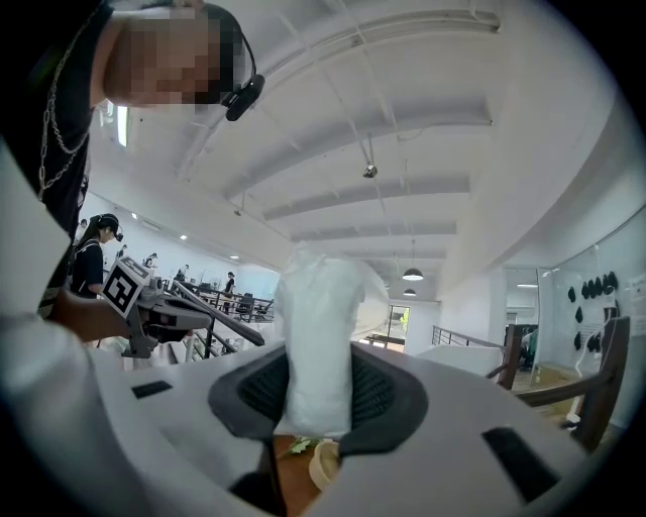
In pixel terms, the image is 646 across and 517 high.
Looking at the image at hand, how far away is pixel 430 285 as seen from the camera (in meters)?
5.57

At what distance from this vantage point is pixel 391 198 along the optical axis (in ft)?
9.79

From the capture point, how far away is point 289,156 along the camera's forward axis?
2.38m

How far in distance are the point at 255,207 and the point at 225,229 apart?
3.836 feet

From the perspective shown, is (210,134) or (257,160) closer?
(210,134)

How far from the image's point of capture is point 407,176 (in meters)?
2.42

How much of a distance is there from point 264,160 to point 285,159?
16.25 inches

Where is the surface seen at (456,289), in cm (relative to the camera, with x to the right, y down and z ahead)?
(359.5, 78.3, 329.5)

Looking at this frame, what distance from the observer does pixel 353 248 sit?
5.70m

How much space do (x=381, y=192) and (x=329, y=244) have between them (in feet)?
10.26

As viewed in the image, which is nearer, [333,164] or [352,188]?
[333,164]

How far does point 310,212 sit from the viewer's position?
13.508ft

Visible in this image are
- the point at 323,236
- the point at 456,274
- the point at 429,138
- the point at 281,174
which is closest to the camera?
the point at 429,138

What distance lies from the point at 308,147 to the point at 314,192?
1.22m

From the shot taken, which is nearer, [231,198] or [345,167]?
[345,167]

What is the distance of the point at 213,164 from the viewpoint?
2475 mm

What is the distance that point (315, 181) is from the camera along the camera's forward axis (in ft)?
9.88

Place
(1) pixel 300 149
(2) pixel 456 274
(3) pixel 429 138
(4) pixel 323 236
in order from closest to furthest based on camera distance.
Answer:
(3) pixel 429 138
(1) pixel 300 149
(2) pixel 456 274
(4) pixel 323 236

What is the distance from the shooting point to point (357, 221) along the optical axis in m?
4.23

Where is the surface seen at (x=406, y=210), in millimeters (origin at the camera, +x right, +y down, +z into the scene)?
(1978, -1181, 3271)

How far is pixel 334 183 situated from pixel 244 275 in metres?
5.38

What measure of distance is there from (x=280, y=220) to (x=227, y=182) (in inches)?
78.16

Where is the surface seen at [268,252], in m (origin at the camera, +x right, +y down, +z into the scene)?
(-1.885, -0.252, 5.150)
